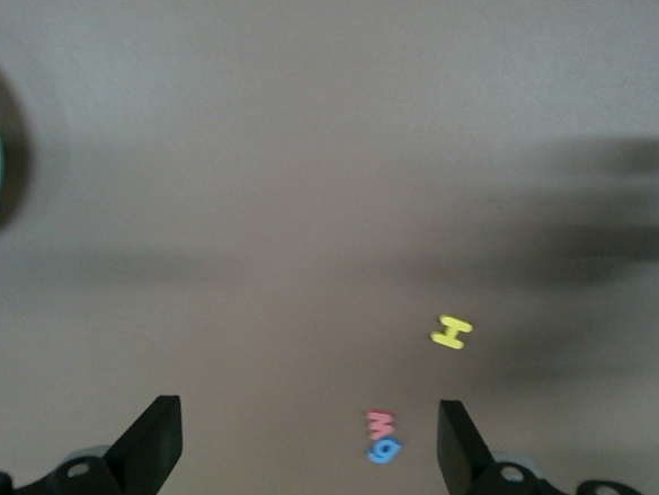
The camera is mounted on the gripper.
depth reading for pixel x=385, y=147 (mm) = 390
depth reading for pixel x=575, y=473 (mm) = 504
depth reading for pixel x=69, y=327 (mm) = 430
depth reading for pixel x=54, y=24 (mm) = 354
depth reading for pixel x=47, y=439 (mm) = 466
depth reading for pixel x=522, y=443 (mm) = 489
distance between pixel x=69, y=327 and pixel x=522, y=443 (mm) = 502
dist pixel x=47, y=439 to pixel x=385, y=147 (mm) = 465
